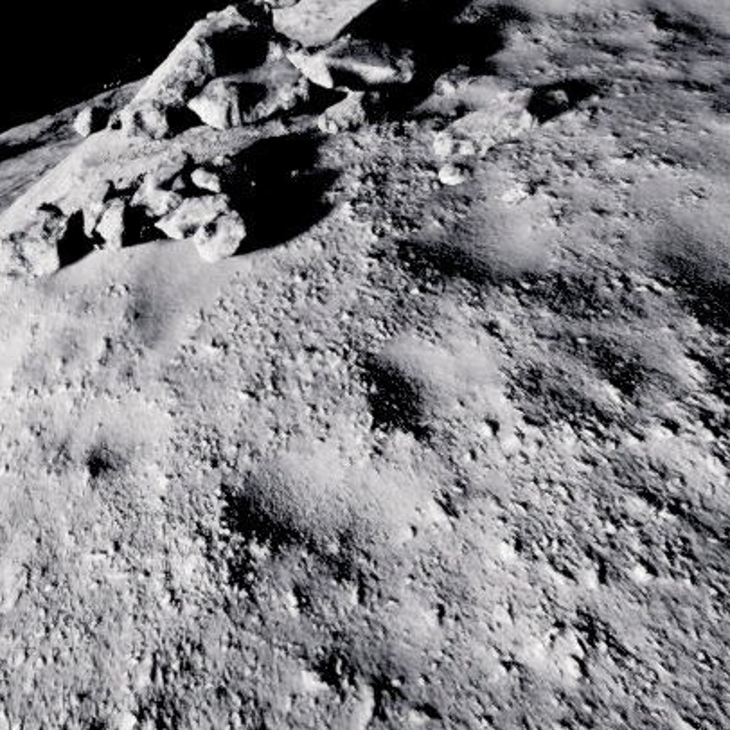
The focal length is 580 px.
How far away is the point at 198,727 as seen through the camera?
2.45m

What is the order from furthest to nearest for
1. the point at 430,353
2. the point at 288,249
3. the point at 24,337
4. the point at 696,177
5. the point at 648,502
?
the point at 24,337 → the point at 288,249 → the point at 696,177 → the point at 430,353 → the point at 648,502

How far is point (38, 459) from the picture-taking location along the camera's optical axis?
13.1ft

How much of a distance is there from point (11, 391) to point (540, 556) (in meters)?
4.31

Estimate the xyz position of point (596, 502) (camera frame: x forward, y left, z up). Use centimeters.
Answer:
(277, -107, -65)

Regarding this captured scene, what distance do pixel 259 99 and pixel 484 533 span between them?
15.7 ft

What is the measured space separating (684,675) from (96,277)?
5.25 metres

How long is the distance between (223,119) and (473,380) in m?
3.91

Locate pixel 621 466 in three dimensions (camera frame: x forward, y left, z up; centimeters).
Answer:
(286, -122, -49)

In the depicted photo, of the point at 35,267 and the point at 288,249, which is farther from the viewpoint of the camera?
the point at 35,267

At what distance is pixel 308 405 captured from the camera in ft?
11.8

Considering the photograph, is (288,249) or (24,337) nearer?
(288,249)

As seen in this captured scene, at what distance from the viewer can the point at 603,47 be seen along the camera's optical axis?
5918mm

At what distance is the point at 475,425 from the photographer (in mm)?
3204

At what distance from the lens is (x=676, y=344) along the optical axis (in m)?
3.24

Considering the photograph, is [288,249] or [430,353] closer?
[430,353]

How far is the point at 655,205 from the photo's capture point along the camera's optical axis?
398 cm

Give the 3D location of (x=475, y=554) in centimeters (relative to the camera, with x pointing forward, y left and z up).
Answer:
(274, -51, -89)

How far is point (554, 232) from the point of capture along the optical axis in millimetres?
4055

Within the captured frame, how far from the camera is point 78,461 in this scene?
151 inches

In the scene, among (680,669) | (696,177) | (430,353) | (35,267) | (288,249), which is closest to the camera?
(680,669)

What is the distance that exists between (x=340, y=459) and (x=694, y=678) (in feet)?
6.03

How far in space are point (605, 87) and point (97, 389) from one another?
502 centimetres
